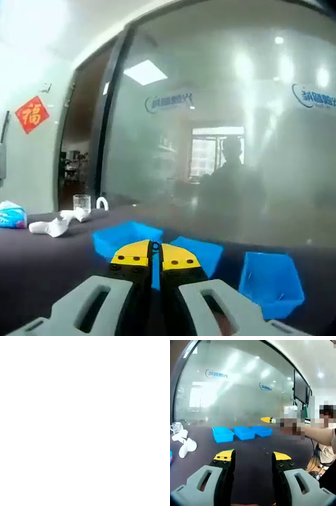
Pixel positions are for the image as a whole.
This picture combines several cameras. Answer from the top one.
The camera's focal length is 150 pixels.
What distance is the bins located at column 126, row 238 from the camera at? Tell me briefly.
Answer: Approximately 39.1 centimetres.
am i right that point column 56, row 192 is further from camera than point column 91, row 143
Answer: yes
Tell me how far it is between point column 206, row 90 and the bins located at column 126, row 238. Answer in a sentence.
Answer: The distance is about 60.1 centimetres.
